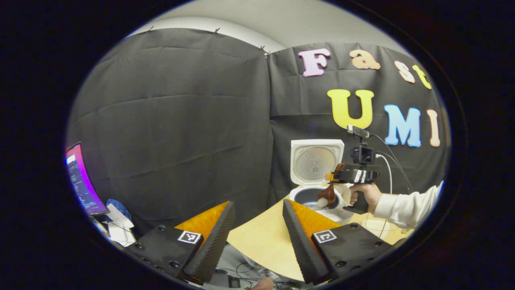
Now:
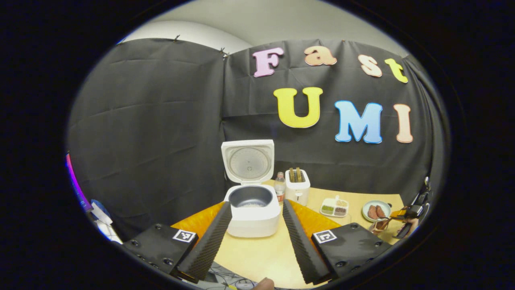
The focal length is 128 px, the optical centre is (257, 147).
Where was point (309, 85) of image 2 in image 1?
[360, 87]
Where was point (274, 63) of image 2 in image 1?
[323, 63]
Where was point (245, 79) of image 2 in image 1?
[294, 78]
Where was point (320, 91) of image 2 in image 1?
[371, 94]
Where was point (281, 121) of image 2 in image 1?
[335, 122]
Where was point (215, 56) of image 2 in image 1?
[258, 54]
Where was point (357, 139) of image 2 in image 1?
[402, 142]
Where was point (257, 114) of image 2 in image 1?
[310, 114]
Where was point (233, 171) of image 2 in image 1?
[298, 172]
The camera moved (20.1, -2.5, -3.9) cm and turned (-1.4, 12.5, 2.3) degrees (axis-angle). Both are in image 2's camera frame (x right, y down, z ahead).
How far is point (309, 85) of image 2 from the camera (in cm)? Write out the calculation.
In image 1: (360, 87)
Lens distortion: too large to triangulate
Depth by eye ≈ 78.8 cm
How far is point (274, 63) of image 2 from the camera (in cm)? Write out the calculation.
In image 1: (323, 63)
Lens distortion: too large to triangulate
Depth by eye ≈ 88.6 cm
